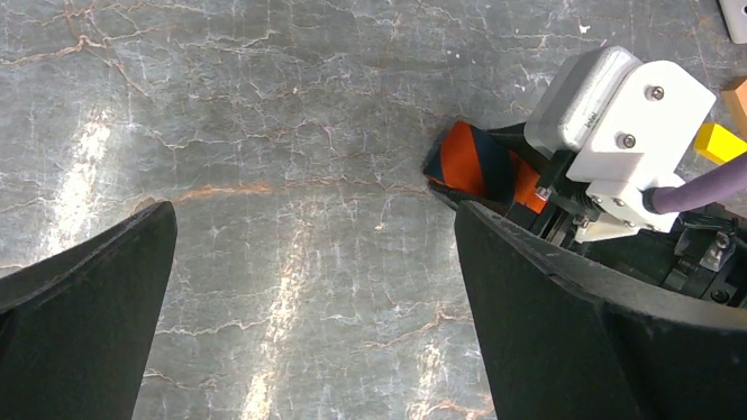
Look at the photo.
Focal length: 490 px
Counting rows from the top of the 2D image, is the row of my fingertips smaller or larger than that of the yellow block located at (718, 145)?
The row number is larger for the fingertips.
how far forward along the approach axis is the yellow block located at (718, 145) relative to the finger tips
18.1cm along the approach axis.
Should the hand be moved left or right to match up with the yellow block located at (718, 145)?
Going by the photo, right.
